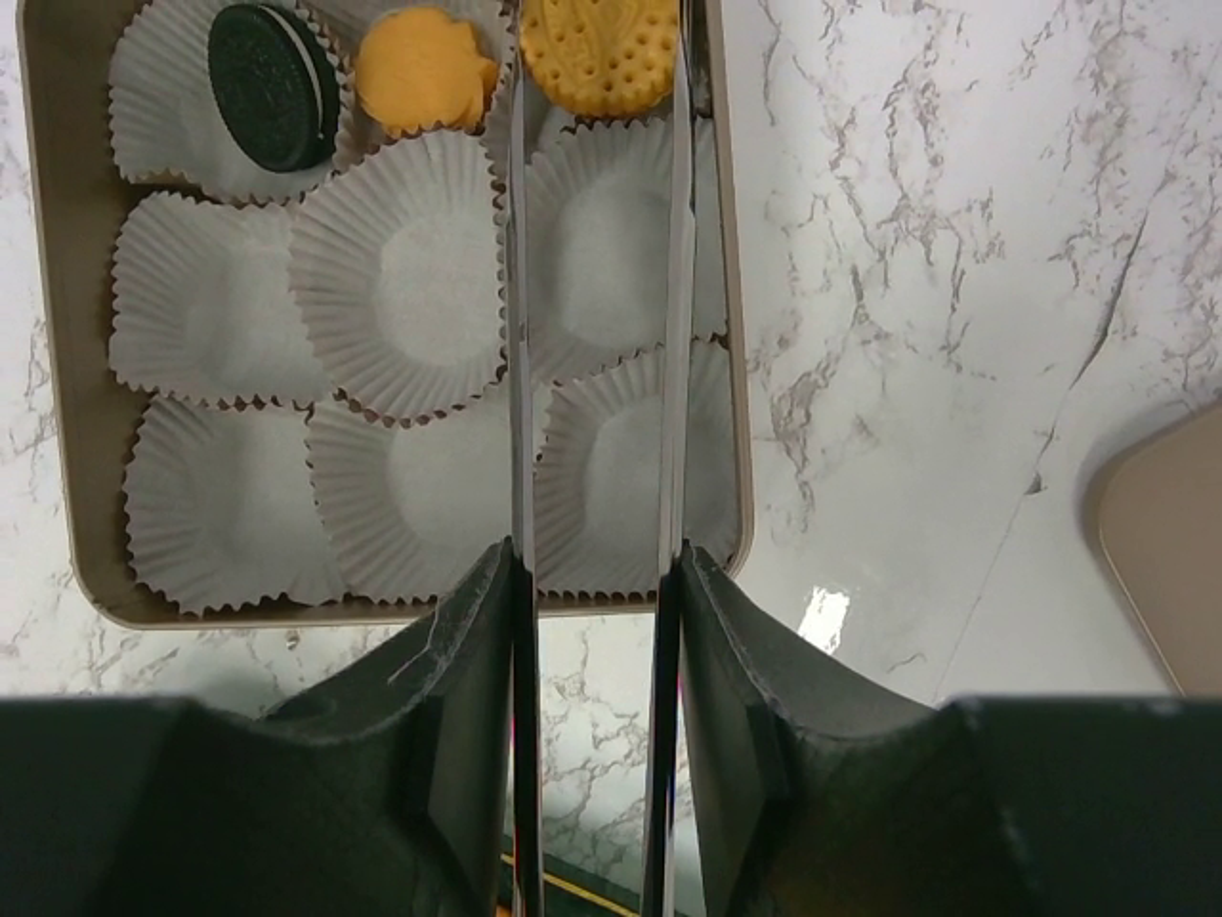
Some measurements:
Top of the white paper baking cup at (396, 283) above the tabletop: 3.0 cm
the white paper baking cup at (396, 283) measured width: 6.0 cm
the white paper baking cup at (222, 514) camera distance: 24.9 cm
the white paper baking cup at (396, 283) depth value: 22.6 cm
